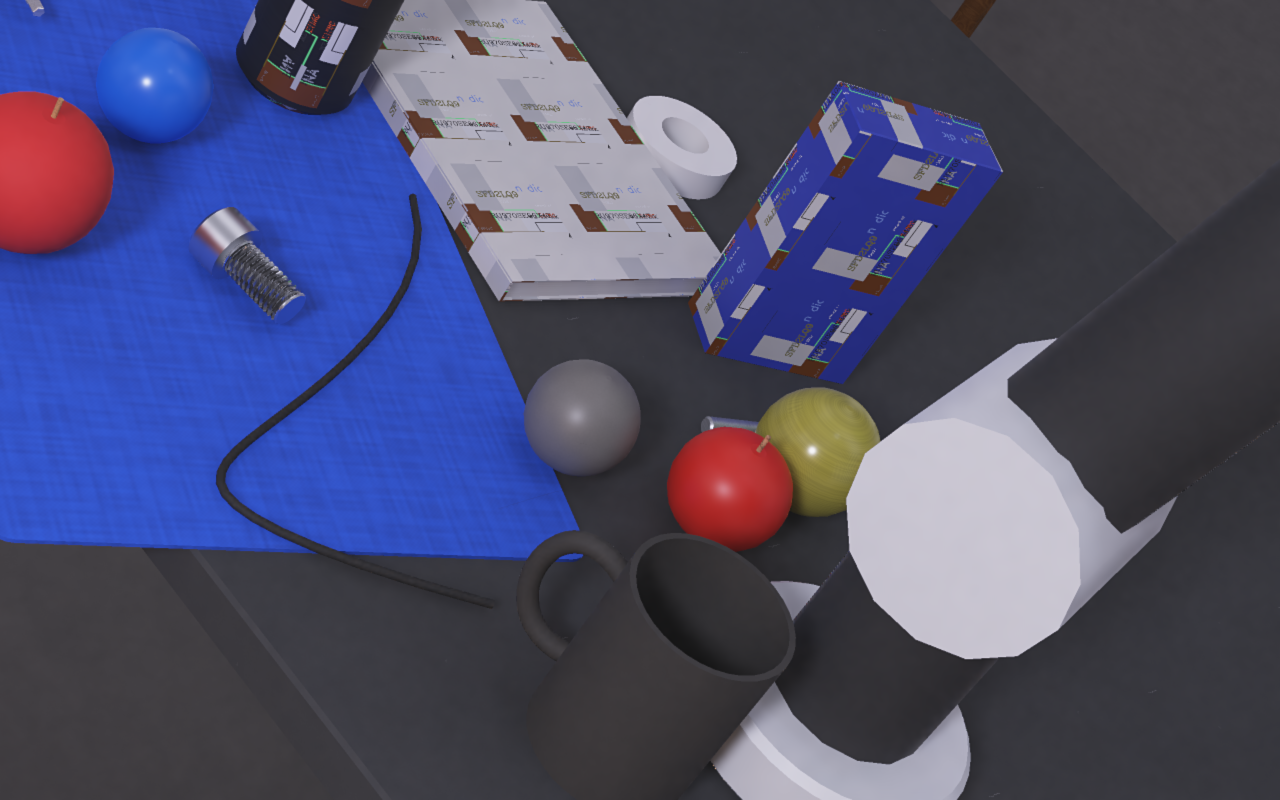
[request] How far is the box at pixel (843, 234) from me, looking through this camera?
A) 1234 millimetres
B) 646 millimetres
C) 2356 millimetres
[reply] A)
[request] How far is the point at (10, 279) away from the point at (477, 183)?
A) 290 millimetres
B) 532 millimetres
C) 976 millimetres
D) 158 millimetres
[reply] A)
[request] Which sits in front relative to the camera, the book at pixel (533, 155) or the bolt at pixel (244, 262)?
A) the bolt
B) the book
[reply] A)
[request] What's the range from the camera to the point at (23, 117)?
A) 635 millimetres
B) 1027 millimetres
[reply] B)
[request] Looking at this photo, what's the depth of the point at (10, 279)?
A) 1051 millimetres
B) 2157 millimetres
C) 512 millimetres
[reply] A)
